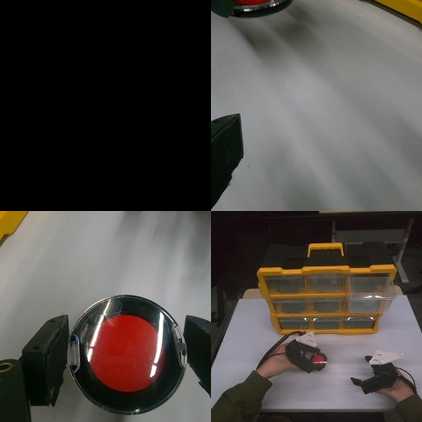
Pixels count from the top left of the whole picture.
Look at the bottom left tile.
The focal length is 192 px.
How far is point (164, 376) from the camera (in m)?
0.081
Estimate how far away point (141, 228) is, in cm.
21.8
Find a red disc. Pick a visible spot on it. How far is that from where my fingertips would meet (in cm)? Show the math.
Where the fingertips would meet: pixel (126, 329), depth: about 11.4 cm
Red disc: pixel (126, 353), depth: about 8.4 cm
Forward = object depth - fingertip depth = 8.4 - 11.4 = -3.0 cm
Right of the fingertips: about -0.2 cm
Down from the fingertips: about 0.9 cm
Distance = sqrt(forward^2 + right^2 + down^2) = sqrt((-3.0)^2 + (-0.2)^2 + 0.9^2) = 3.1 cm
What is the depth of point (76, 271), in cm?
18.8
